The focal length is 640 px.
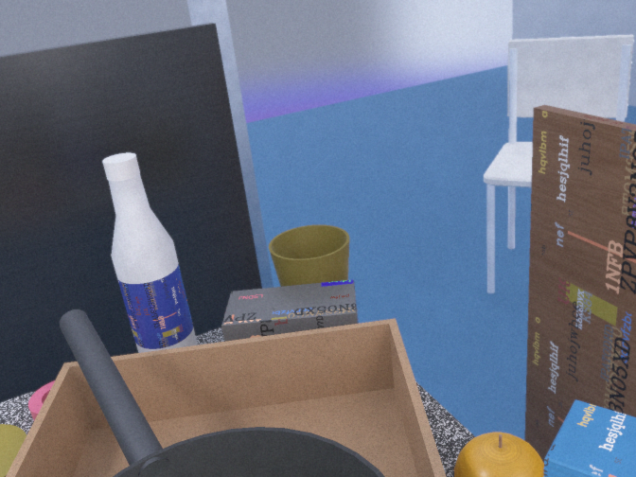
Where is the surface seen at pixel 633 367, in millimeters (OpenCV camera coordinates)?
(409, 168, 814)

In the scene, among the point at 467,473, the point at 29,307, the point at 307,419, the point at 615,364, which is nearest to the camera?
the point at 467,473

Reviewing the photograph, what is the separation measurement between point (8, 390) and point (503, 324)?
1.63 m

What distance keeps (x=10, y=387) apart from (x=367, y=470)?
778 mm

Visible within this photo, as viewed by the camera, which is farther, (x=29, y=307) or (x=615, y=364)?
(x=29, y=307)

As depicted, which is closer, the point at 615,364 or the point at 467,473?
the point at 467,473

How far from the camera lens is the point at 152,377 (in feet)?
1.90

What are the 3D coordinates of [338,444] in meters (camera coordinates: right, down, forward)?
(0.012, 0.123, 0.379)

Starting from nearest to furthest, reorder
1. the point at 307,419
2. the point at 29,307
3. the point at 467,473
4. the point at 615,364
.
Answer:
the point at 467,473 < the point at 307,419 < the point at 615,364 < the point at 29,307

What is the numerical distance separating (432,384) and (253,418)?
1.42 m

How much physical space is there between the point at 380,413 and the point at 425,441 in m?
0.14

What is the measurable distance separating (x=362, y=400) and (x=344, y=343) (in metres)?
0.06

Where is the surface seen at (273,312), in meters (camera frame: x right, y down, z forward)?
(-0.042, 0.071, 0.607)

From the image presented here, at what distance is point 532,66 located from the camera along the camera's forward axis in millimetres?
2324

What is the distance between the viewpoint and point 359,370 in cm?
58.8

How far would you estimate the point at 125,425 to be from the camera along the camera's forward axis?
41.1 centimetres

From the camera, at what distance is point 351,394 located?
599 mm

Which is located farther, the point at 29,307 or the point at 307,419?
the point at 29,307

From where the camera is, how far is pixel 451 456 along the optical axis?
51.6cm

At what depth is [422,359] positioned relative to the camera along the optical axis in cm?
204.1

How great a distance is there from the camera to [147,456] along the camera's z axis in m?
0.39

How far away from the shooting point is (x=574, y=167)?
0.81m

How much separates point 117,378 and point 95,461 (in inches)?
6.16
